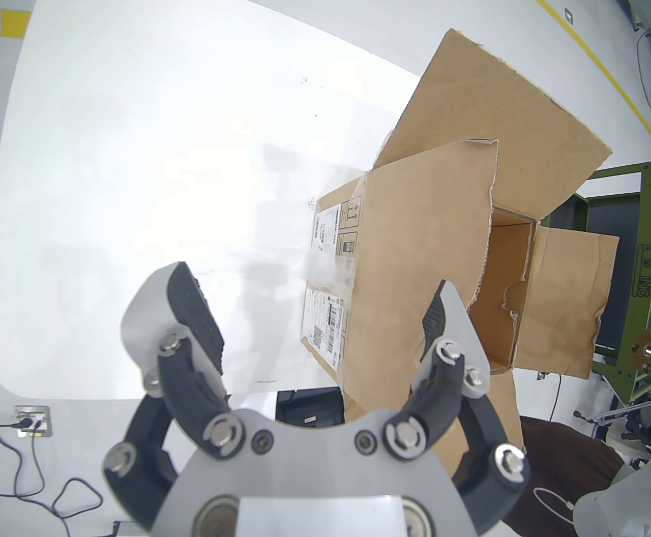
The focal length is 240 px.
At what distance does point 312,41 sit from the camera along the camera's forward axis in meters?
0.369

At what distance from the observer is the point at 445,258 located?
0.170m

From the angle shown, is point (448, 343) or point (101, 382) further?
point (101, 382)

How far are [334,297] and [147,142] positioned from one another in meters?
0.319

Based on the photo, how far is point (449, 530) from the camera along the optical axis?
47mm

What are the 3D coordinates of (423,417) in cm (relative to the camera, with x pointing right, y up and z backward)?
(2.9, -3.9, -6.3)

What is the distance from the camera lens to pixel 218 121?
0.336 m

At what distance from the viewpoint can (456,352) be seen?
3.28 inches

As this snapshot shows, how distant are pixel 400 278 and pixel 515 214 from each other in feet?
0.859

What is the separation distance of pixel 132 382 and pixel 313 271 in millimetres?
303

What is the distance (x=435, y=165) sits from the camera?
186 millimetres

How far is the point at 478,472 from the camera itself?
2.45 inches

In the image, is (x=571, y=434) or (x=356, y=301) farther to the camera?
(x=571, y=434)

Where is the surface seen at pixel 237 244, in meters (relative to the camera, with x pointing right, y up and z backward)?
(-0.118, 0.040, -0.362)

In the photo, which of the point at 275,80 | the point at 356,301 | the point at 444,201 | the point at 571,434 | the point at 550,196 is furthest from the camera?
the point at 571,434

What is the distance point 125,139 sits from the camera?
0.299m

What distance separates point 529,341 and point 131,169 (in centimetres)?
61.0

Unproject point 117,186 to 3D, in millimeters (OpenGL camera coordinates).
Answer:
(-258, 111, -302)

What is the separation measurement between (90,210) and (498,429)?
0.429 metres

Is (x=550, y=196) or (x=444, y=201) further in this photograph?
(x=550, y=196)

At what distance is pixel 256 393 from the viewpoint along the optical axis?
1.294 ft

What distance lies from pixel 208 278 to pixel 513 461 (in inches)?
14.28

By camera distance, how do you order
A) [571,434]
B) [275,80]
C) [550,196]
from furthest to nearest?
[571,434] → [275,80] → [550,196]
